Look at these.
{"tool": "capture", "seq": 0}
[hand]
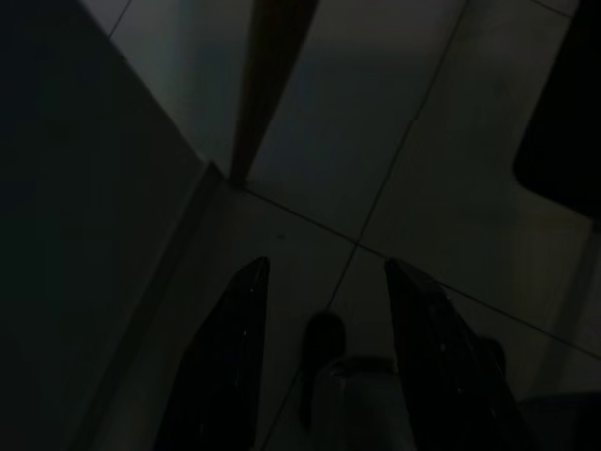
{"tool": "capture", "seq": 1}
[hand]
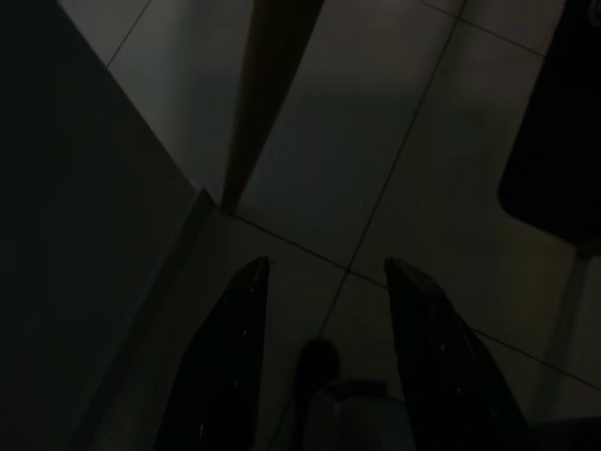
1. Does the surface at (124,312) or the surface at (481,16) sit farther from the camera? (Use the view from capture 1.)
the surface at (481,16)
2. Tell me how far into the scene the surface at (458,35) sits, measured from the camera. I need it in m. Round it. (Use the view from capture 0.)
around 0.77 m
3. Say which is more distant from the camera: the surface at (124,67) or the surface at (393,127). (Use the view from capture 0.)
the surface at (393,127)
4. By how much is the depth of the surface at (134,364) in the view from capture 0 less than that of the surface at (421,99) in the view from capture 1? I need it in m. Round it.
0.16 m
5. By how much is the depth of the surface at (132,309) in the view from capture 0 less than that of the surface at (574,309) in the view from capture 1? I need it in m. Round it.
0.13 m
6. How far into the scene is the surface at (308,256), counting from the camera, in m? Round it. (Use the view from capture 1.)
around 0.69 m
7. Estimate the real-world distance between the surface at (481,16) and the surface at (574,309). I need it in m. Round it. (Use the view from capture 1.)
around 0.64 m
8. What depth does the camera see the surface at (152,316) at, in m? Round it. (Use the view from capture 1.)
around 0.62 m
